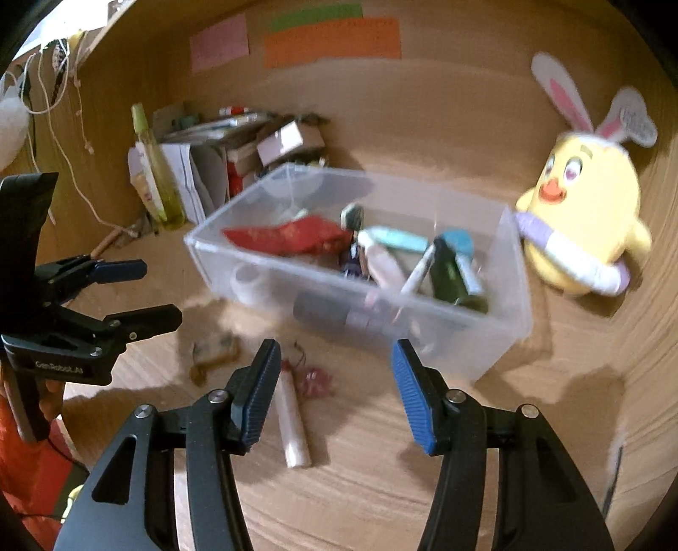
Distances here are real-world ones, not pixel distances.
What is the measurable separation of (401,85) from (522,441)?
372 millimetres

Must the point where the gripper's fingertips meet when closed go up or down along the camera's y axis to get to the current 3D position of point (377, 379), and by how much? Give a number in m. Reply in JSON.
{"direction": "down", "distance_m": 0.036}

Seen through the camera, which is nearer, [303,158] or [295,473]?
[295,473]

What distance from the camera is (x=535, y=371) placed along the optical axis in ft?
0.54

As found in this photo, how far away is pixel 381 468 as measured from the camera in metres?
0.13

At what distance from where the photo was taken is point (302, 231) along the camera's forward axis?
0.826ft

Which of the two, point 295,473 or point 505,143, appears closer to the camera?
point 295,473

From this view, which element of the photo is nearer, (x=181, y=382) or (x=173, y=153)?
(x=181, y=382)

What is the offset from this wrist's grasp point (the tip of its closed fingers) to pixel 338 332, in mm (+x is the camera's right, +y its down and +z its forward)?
(2, 3, 69)

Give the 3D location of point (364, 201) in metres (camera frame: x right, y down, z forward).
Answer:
(0.033, -0.089, 0.284)

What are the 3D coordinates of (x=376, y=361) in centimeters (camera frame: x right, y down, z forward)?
(3.2, 6.1, 19.2)

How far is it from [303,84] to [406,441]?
44.1 centimetres

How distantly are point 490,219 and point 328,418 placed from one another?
9.38 inches

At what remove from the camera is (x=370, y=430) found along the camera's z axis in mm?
153

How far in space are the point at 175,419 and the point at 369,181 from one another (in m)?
0.26

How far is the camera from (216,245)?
18.4 centimetres

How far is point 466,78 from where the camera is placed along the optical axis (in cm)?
21.9

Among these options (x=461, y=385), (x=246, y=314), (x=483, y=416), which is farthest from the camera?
(x=246, y=314)

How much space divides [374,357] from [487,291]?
0.434 feet

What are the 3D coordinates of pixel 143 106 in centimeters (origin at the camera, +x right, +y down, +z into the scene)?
(-38.3, -35.3, 32.9)

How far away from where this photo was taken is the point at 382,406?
0.17 meters

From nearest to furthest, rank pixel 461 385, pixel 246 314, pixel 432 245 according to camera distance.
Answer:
pixel 461 385 < pixel 246 314 < pixel 432 245

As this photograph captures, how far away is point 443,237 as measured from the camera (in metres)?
0.24

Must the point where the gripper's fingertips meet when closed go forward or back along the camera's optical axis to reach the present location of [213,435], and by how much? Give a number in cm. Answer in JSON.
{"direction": "back", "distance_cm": 7.3}

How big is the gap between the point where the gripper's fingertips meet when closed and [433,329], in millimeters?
61

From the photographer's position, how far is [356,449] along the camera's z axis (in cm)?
14.4

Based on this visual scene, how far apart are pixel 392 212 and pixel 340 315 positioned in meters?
0.15
